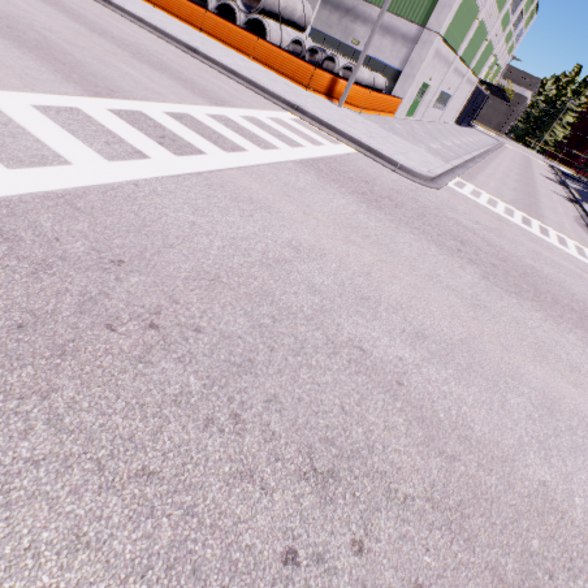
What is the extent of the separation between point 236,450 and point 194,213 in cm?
353

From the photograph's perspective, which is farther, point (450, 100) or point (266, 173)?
point (450, 100)

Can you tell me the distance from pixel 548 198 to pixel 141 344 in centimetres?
2772

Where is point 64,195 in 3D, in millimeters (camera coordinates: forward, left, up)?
(4819, 2703, 1173)

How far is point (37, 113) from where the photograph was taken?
6.18 metres

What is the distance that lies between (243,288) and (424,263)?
428 cm

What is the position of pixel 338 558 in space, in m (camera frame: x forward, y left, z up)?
(2.92, -0.30, -1.73)

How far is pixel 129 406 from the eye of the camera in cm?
313

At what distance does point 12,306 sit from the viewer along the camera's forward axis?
337 centimetres

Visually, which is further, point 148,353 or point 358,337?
point 358,337

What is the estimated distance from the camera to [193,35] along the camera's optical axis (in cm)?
1784

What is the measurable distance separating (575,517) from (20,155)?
7287 mm

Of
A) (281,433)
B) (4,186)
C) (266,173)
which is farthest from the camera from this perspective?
(266,173)

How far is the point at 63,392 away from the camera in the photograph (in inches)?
118

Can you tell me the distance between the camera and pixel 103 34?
12.2 meters

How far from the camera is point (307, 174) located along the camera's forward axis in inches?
363

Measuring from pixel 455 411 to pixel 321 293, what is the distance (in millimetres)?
2063

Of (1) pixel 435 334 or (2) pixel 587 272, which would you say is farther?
(2) pixel 587 272

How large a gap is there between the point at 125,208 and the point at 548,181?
39537mm

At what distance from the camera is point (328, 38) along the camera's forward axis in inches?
1016

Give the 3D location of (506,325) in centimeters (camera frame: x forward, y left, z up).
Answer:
(705, -357, -50)

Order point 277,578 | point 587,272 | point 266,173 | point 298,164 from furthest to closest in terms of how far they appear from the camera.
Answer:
point 587,272 > point 298,164 > point 266,173 > point 277,578

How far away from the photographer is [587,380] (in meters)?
6.65
